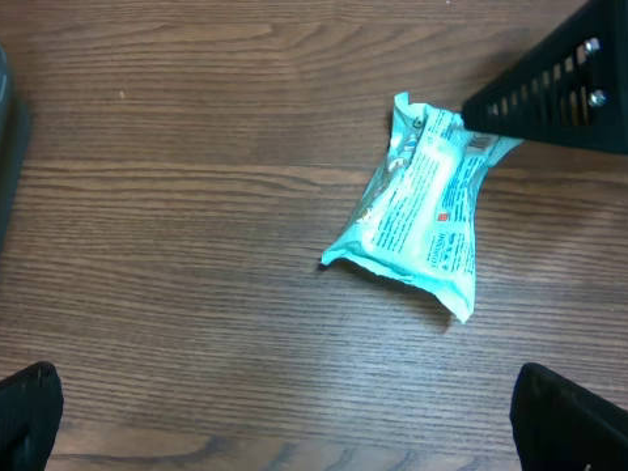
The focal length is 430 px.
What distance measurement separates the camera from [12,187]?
26.1 cm

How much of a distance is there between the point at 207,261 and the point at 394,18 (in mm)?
224

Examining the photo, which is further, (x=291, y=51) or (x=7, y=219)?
(x=291, y=51)

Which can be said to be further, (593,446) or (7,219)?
(7,219)

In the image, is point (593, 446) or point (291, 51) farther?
point (291, 51)

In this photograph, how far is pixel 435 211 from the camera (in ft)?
0.756

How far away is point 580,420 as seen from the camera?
7.2 centimetres

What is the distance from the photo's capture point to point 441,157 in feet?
0.790

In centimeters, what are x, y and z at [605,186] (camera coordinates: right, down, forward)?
(17.5, -3.0, 26.8)

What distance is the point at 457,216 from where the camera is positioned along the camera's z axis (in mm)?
230

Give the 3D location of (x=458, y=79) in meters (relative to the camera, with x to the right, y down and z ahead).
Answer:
(0.098, -0.107, 0.297)

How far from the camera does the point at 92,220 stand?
25.8 cm

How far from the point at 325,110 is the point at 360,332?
14.8cm

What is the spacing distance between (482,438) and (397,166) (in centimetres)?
14.8

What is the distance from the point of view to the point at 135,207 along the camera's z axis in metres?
0.261

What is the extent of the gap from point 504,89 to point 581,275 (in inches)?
4.55

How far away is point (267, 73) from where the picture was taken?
0.299m

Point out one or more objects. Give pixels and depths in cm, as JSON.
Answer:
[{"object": "teal packet", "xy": [423, 215], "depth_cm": 22.9}]
